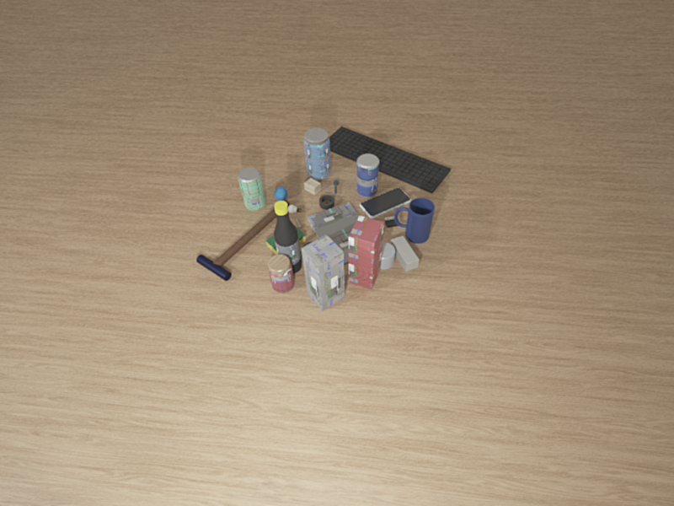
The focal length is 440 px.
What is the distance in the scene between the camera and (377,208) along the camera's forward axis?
134.6cm

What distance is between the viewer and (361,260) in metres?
1.089

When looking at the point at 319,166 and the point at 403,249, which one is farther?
the point at 319,166

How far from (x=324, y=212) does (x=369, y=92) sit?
0.698 m

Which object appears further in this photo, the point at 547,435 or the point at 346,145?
the point at 346,145

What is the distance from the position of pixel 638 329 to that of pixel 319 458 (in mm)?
815

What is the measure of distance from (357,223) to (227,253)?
1.292 feet

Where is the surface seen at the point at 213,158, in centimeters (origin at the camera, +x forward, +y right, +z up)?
(153.6, -42.7, 32.8)

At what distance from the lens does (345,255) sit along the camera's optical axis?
4.039 ft

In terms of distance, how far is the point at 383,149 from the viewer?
1513 millimetres

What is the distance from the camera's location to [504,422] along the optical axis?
3.093 ft

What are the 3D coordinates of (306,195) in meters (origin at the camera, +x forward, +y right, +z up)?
(1.405, -0.097, 0.182)

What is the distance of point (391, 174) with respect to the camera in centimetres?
144.1

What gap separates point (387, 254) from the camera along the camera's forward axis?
1180mm

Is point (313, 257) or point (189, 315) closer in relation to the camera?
point (313, 257)

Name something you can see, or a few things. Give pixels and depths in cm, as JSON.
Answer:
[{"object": "can", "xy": [367, 174], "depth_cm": 131.8}, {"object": "block", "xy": [312, 186], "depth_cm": 138.8}, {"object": "mug", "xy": [415, 222], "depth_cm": 120.2}, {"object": "hammer", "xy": [235, 248], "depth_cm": 124.2}]

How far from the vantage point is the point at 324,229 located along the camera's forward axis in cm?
129.6

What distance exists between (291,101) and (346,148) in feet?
1.267
